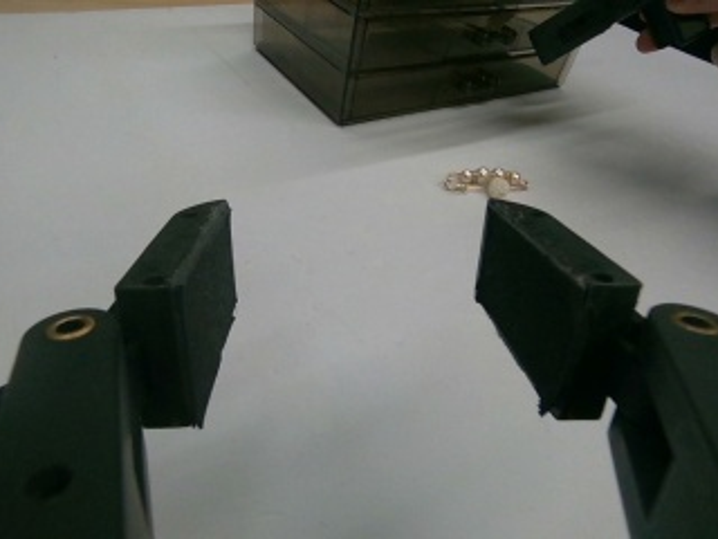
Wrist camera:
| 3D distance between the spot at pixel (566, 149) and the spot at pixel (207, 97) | 255 mm |
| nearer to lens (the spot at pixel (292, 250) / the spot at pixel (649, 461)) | the spot at pixel (649, 461) |
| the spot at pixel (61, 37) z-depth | 347 mm |
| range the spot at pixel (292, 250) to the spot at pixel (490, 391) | 107 mm |
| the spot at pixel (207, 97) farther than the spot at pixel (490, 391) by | 127 mm |
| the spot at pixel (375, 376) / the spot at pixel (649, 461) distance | 124 mm |
